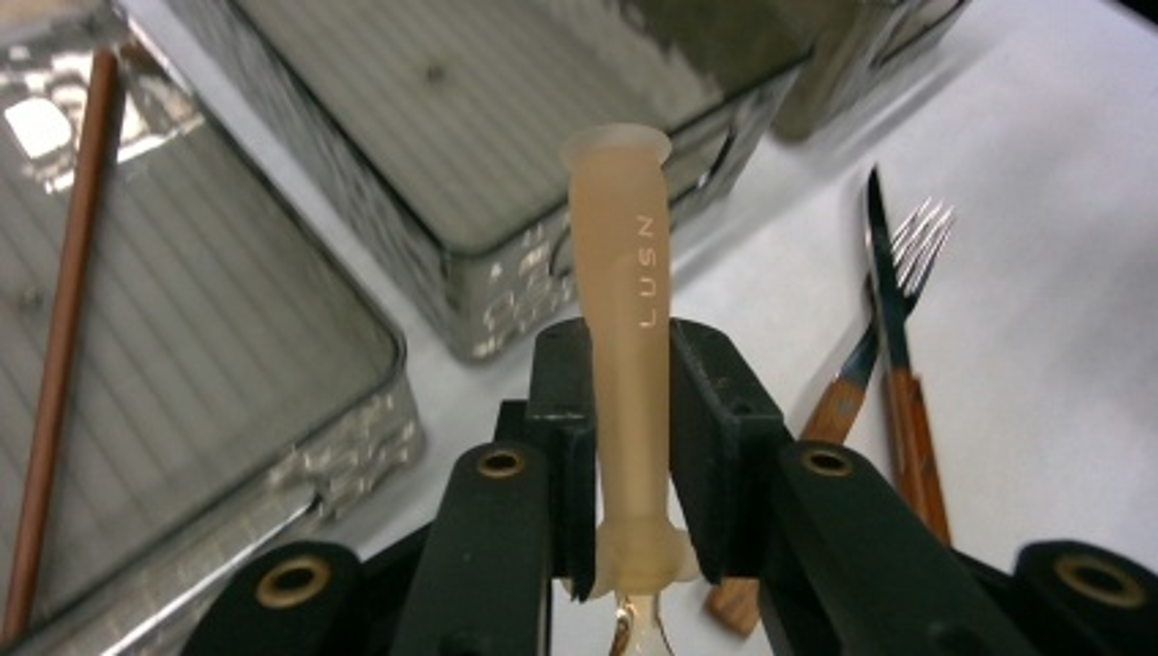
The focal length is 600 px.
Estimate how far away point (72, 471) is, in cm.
18.3
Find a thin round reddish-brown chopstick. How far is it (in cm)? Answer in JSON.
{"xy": [99, 129], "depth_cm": 23.2}
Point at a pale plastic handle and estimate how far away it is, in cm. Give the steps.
Position in the image: (613, 157)
Opposite edges: (614, 126), (641, 593)
Span in the image = √((641 - 614)² + (593 - 126)²) = 468 px
True span ≈ 7.4 cm
Depth = focal length × true span / span in the image = 600 × 7.4 / 468 = 9.5 cm
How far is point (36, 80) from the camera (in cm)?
24.4
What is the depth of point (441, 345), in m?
0.22
